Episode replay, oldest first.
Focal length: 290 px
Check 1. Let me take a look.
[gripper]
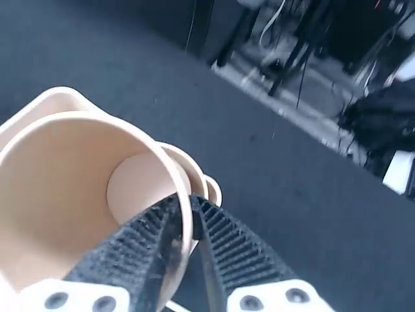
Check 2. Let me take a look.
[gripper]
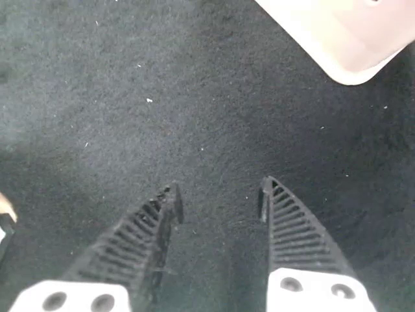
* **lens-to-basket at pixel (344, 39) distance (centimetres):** 15.7
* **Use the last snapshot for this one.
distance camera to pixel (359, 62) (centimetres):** 16.4
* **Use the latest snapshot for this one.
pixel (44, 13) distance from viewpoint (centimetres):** 19.0
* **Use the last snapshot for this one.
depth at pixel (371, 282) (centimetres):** 16.5
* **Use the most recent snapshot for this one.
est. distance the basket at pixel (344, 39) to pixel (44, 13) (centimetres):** 18.3
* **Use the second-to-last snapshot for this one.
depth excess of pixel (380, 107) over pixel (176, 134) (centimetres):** 68.4
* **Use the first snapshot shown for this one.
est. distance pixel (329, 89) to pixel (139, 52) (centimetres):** 125.0
